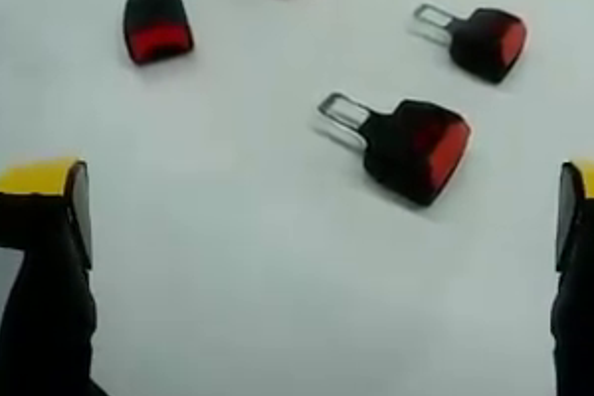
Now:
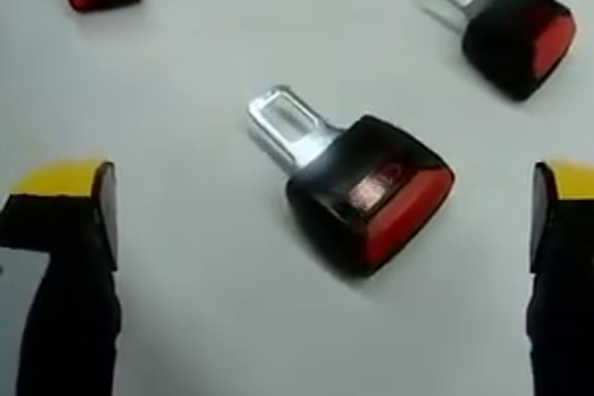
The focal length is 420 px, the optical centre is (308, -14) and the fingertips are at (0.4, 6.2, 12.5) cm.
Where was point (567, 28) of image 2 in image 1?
[520, 31]
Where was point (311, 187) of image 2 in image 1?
[385, 146]
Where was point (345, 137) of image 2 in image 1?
[396, 113]
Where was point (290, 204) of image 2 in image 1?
[365, 167]
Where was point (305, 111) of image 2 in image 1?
[357, 107]
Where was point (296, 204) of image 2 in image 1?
[371, 165]
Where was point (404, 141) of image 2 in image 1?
[435, 109]
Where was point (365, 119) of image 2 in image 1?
[404, 103]
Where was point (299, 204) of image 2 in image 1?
[375, 164]
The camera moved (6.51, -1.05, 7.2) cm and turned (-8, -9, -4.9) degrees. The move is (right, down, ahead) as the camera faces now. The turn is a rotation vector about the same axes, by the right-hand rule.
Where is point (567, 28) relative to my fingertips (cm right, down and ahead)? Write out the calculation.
Same point in image 1: (520, 31)
Lens distortion: too large to triangulate
Depth by eye: about 18.0 cm
Right of the camera: about 12.9 cm
Down from the camera: about 2.1 cm
From the fingertips = (right, down, depth) - fingertips = (12.9, 2.1, 18.0) - (0.4, 6.2, 12.5) = (12.5, -4.1, 5.5) cm
Between the fingers? no
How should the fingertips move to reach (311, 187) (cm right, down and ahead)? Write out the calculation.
Same point in image 1: (385, 146)
Lens distortion: large, but it has little effect on this depth
Without the rotation = (385, 146) rotated by (8, 9, 4.9) degrees = (439, 95)
Disparity in x = 439 - 311 = 128 px
Pixels from centre = 439 - 308 = 131 px
Depth = (focal length * move right - pixels from centre * move ahead) / disparity = (420 * 6.51 - 131 * 7.2) / 128 = (2734.2 - 943.2) / 128 = 1791 / 128 = 14.0 cm
Right of the camera: about 0.1 cm
Down from the camera: about 7.3 cm
From the fingertips = (right, down, depth) - fingertips = (0.1, 7.3, 14.0) - (0.4, 6.2, 12.5) = (-0.3, 1.1, 1.5) cm
Between the fingers? maybe
